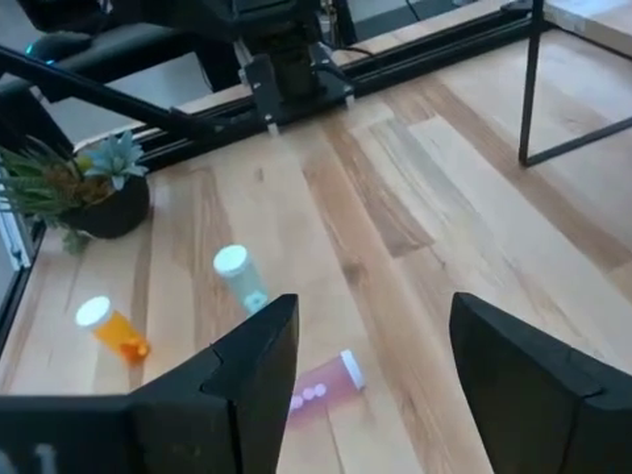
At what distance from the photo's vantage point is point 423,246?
1.181 ft

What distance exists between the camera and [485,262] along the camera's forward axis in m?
0.332

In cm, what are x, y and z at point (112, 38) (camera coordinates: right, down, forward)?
(-39.3, -38.4, 84.1)

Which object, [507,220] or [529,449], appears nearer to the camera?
[529,449]

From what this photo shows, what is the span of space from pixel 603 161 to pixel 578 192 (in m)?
0.050

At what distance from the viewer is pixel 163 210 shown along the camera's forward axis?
0.504 m

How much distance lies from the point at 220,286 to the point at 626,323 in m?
0.315

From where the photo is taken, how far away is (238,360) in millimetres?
70

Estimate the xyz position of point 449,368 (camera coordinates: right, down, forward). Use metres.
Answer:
(0.089, 0.088, 0.279)

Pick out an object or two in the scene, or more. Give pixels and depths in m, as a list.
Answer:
- wooden table (436, 237): 0.363 m
- pink bottle (320, 386): 0.291 m

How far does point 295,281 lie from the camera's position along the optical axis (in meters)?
0.372

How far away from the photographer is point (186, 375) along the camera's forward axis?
2.59 inches

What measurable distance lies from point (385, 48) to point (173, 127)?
13.60 inches

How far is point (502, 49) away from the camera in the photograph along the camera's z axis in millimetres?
566

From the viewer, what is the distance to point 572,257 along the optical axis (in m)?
0.313

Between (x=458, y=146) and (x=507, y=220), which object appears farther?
(x=458, y=146)

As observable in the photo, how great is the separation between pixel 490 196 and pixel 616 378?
344 mm

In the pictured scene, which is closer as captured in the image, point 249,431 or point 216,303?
point 249,431
